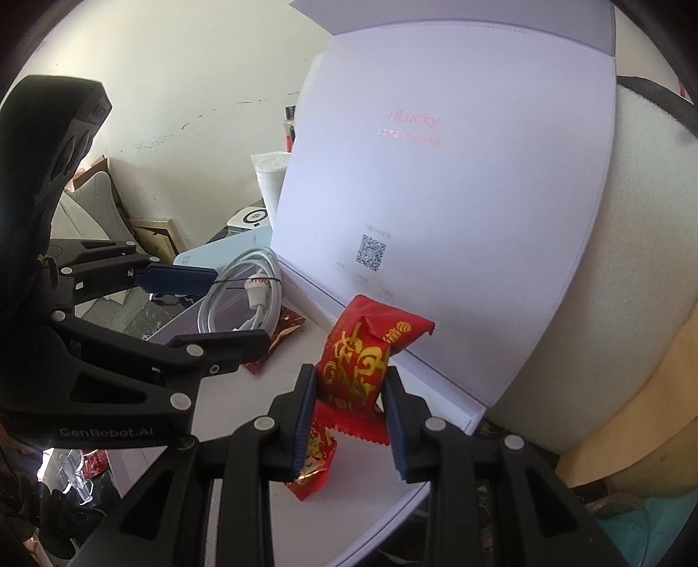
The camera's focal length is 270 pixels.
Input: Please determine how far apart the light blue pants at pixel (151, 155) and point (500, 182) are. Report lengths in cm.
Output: I can't see the light blue pants here.
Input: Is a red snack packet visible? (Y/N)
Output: Y
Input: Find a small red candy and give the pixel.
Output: (314, 466)
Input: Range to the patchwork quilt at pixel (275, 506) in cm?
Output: The camera can't see the patchwork quilt from here.
